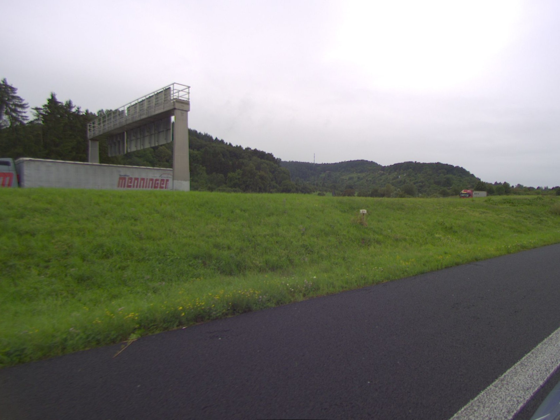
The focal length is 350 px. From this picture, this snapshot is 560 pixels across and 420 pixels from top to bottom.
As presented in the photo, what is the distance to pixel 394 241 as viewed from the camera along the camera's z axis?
1334 centimetres

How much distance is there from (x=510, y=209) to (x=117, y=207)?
31.8m

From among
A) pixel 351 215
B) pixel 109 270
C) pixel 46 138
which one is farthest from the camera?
pixel 46 138

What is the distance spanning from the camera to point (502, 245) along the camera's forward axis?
1233 centimetres

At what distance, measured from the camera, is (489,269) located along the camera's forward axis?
823cm

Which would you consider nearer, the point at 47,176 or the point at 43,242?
the point at 43,242

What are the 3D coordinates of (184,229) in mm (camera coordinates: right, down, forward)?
(-2772, 559, 10313)

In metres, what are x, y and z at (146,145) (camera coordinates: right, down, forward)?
(-11.29, -5.26, 29.93)

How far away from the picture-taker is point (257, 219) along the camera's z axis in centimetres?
1261

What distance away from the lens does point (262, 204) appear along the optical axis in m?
15.3

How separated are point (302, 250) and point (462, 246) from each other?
280 inches

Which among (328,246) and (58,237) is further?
(328,246)

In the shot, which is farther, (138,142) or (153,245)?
(138,142)

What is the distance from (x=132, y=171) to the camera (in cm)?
3210

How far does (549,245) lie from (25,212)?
18.1 metres

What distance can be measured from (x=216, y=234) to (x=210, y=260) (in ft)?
5.39

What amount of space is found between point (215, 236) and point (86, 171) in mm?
24374

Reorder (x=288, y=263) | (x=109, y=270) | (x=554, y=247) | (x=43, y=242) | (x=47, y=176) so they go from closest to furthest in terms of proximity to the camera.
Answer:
(x=109, y=270)
(x=43, y=242)
(x=288, y=263)
(x=554, y=247)
(x=47, y=176)

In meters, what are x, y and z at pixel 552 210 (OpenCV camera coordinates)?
(26.38, 0.05, 32.54)

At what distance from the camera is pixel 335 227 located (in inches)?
521

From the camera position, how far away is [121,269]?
759 cm

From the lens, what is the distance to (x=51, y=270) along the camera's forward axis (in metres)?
7.08

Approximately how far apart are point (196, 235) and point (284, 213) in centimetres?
511
